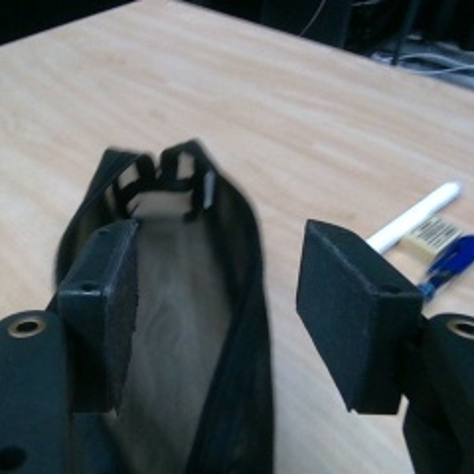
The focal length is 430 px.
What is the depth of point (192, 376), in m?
0.222
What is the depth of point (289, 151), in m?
0.363
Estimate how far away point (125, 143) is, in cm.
37.8
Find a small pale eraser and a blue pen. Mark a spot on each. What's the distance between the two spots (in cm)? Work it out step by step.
Small pale eraser: pixel (431, 237), depth ~ 26.9 cm
Blue pen: pixel (469, 247), depth ~ 26.9 cm
Offset in the image plane ~ 2.4 cm
Depth offset = 26.9 - 26.9 = 0.0 cm
Straight-line distance = sqrt(offset in the image plane**2 + depth offset**2) = sqrt(2.4**2 + 0.0**2) = 2.4 cm
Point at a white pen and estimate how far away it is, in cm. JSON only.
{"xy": [405, 222], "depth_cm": 28.3}
